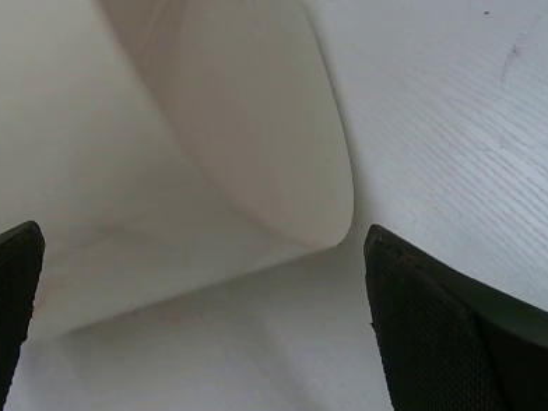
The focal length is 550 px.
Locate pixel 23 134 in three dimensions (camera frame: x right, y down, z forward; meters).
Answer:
(-0.070, -0.019, 0.145)

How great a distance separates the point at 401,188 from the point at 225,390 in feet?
0.548

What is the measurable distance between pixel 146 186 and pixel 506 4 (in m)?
0.262

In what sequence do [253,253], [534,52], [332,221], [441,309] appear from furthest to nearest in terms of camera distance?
[534,52], [332,221], [253,253], [441,309]

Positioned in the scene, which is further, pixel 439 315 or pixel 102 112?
pixel 102 112

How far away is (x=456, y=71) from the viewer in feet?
1.069

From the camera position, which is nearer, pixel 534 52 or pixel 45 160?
pixel 45 160

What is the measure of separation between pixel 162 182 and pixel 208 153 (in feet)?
0.054

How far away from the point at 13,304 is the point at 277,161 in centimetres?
11.7

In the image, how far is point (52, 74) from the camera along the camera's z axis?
0.136 metres

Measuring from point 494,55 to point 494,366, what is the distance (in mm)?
277

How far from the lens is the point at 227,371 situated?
35.3 centimetres

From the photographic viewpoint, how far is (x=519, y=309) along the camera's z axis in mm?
95

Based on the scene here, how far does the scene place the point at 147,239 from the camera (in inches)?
6.99

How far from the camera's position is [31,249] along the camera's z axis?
136 millimetres

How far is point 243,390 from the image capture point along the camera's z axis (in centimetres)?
34.6

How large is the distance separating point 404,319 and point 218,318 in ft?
0.843

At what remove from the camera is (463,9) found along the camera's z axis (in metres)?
0.331

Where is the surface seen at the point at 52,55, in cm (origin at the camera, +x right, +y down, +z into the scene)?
(-5.7, -3.8, 13.3)

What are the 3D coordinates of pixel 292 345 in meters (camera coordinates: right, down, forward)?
(0.011, 0.084, 0.338)

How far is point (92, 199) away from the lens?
15.8 centimetres

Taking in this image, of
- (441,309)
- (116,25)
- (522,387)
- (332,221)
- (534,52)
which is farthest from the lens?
(534,52)

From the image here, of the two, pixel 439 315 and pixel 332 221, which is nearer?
pixel 439 315
